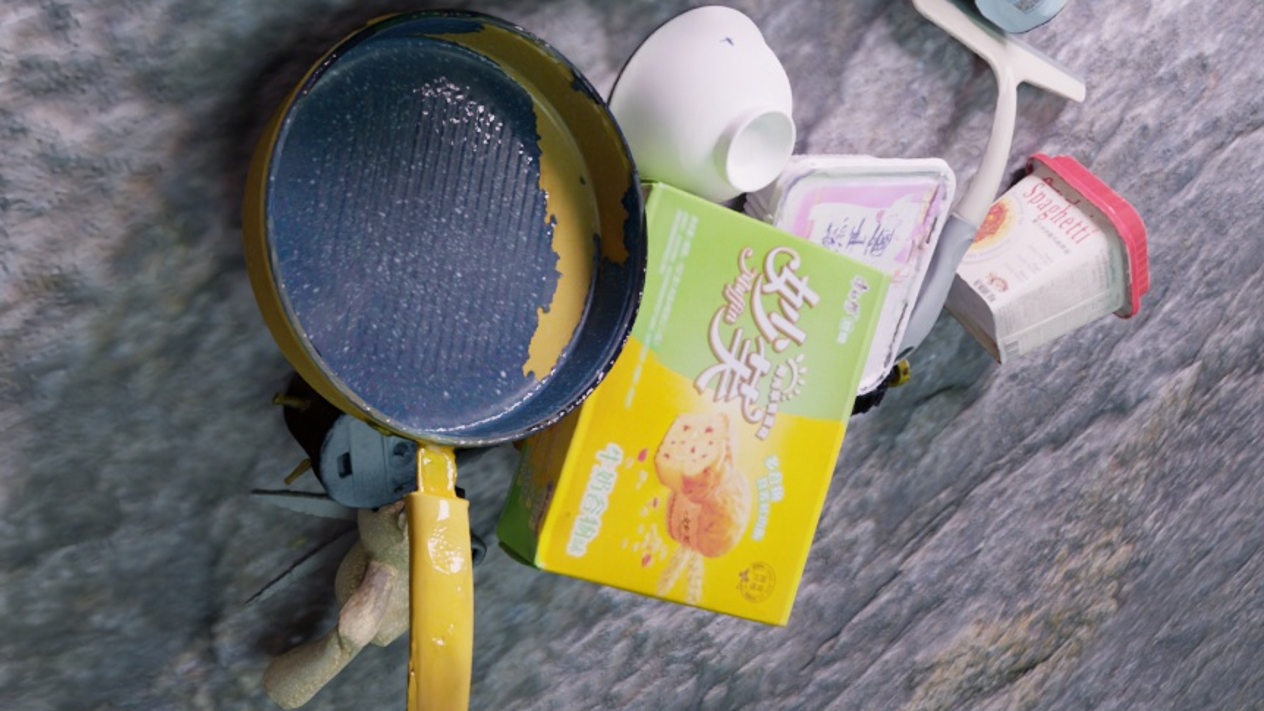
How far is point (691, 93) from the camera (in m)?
0.713
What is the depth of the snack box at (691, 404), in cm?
73.1
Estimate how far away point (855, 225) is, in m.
0.824
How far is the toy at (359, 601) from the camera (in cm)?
75.1
